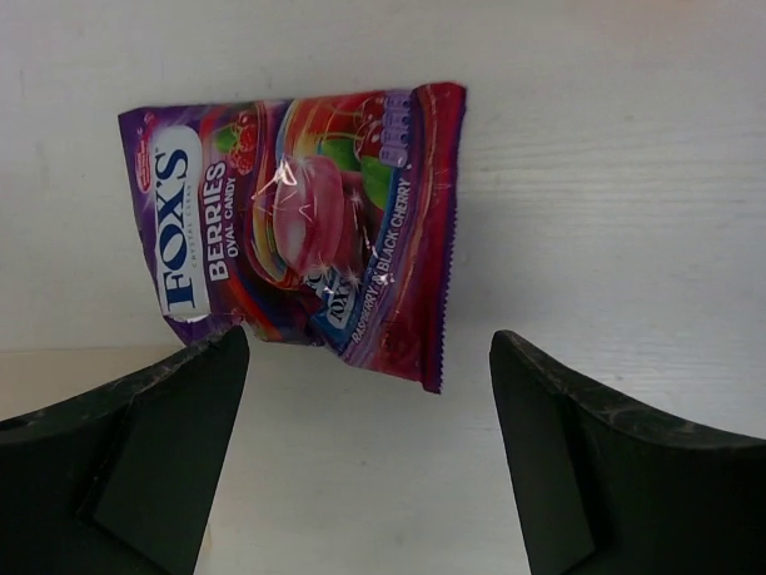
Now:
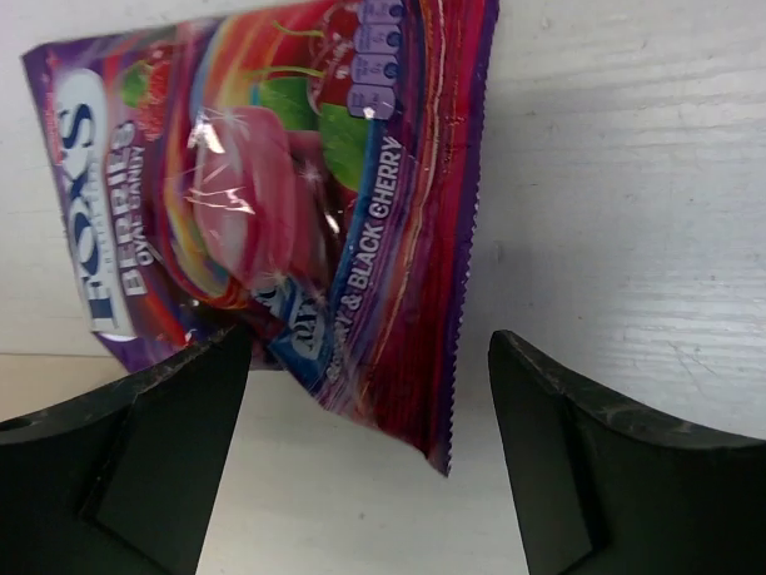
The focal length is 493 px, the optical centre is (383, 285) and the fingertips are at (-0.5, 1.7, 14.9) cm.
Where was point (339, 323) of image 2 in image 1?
[369, 294]
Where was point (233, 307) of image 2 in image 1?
[290, 289]
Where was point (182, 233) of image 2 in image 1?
[260, 236]
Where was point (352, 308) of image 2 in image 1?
[378, 283]
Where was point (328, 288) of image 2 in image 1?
[362, 272]
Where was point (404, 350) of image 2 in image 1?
[411, 312]
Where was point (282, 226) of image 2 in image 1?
[331, 232]
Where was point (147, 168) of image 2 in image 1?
[239, 192]
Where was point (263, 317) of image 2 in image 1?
[309, 297]
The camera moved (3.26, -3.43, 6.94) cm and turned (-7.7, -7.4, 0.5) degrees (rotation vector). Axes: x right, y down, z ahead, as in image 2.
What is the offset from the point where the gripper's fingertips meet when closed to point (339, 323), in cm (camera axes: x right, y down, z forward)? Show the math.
Same point in image 1: (369, 294)
Lens distortion: small
With the camera's turn undone = (369, 294) rotated by (7.7, 7.4, -0.5) degrees = (433, 227)
Shift in y = 227 - 323 = -96 px
Pixels from centre = 227 - 285 = -58 px
Depth = (focal length × move down - pixels from centre × move ahead) / shift = (493 × (-3.43) - (-58) × 6.94) / (-96) = (-1690.99 - (-402.52)) / (-96) = -1288.47 / (-96) = 13.4 cm
Right of the camera = (x - centre x) × depth / focal length = (339 - 383) × 13.4 / 493 = -1.2 cm
Down from the camera = (y - centre y) × depth / focal length = (323 - 285) × 13.4 / 493 = 1.0 cm
Offset = (right, down, depth) - fingertips = (-1.2, 1.0, 13.4) - (-0.5, 1.7, 14.9) = (-0.7, -0.7, -1.5) cm
If I closed now, would that point be between the fingertips? maybe
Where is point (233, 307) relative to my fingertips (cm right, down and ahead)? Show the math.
Same point in image 1: (290, 289)
Lens distortion: small
With the camera's turn undone = (290, 289) rotated by (7.7, 7.4, -0.5) degrees = (354, 223)
Shift in x = 354 - 233 = 121 px
Pixels from centre = 354 - 383 = -29 px
Depth = (focal length × move right - pixels from centre × move ahead) / shift = (493 × 3.26 - (-29) × 6.94) / 121 = (1607.18 - (-201.26)) / 121 = 1808.44 / 121 = 14.9 cm
Right of the camera = (x - centre x) × depth / focal length = (233 - 383) × 14.9 / 493 = -4.5 cm
Down from the camera = (y - centre y) × depth / focal length = (307 - 285) × 14.9 / 493 = 0.7 cm
Offset = (right, down, depth) - fingertips = (-4.5, 0.7, 14.9) - (-0.5, 1.7, 14.9) = (-4.0, -1.0, 0.0) cm
If I closed now, would that point be between the fingertips? maybe
